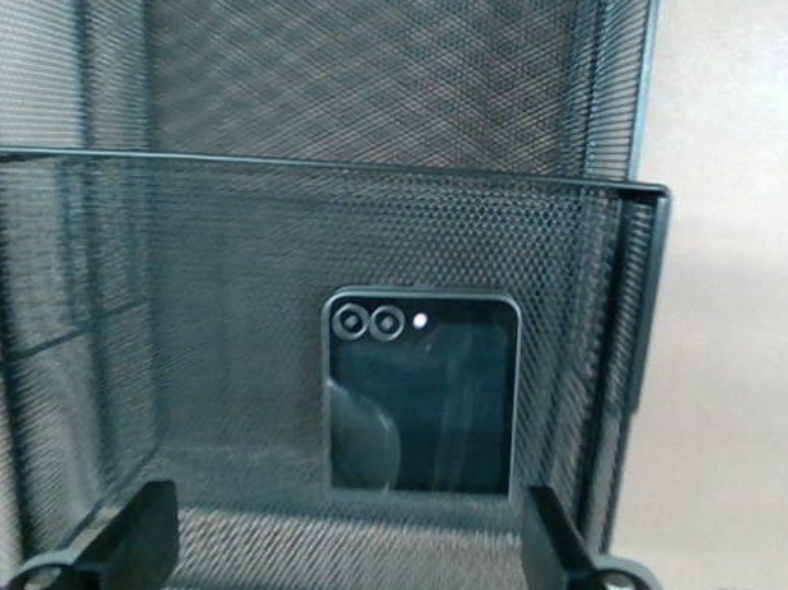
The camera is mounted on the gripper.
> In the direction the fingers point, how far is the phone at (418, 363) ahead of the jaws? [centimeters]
approximately 5.3 centimeters
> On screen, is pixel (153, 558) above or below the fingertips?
below
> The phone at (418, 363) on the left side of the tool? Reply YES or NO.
NO
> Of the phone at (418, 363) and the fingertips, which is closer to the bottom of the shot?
the fingertips
